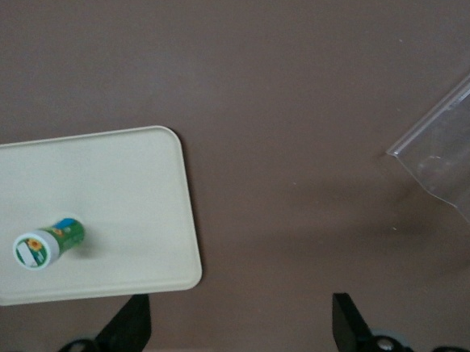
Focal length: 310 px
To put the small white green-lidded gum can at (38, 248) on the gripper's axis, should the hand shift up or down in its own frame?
Move the gripper down.
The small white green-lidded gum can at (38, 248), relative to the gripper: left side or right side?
Should be left.
